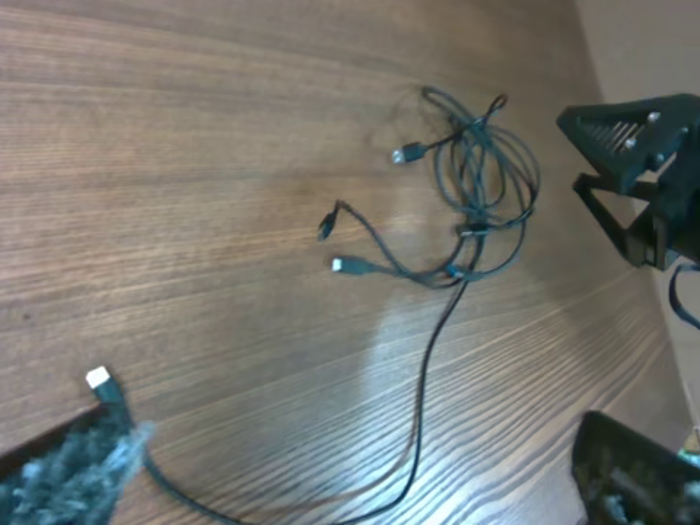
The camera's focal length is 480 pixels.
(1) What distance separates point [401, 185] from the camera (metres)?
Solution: 0.414 m
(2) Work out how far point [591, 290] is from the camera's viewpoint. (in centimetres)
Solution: 60.1 cm
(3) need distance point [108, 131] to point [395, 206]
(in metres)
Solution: 0.224 m
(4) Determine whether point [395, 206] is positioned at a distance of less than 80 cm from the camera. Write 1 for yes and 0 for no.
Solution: 1
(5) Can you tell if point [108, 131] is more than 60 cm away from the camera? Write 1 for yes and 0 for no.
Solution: 0
